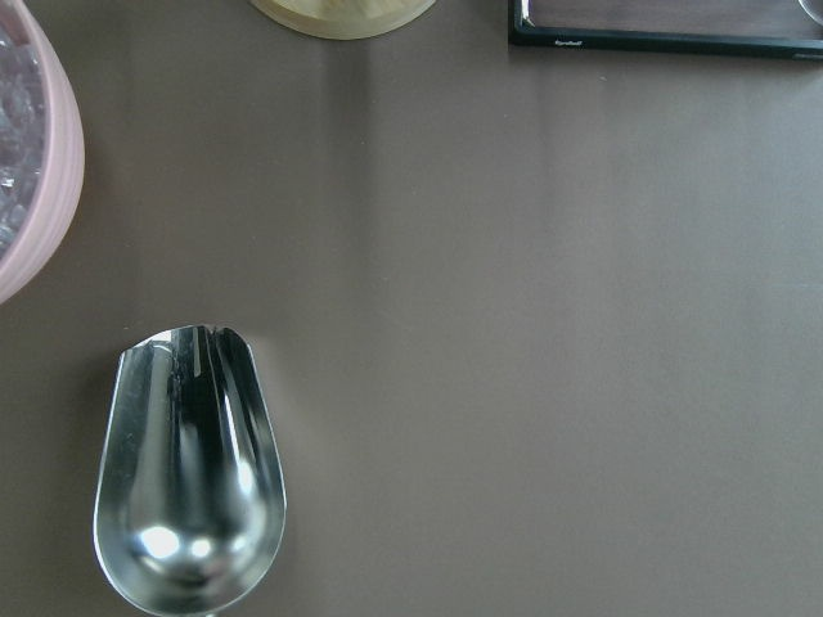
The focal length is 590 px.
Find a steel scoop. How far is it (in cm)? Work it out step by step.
Location: (189, 508)
Edge pixels: (100, 470), (280, 470)
Size in pixels = 280 − 100 = 180 px
Real size ≈ 9.4 cm
Distance from the camera = focal length × real size / size in pixels = 590 × 9.4 / 180 = 30.8 cm
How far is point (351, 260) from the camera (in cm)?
34.4
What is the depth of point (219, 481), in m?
0.320
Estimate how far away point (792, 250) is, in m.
0.356
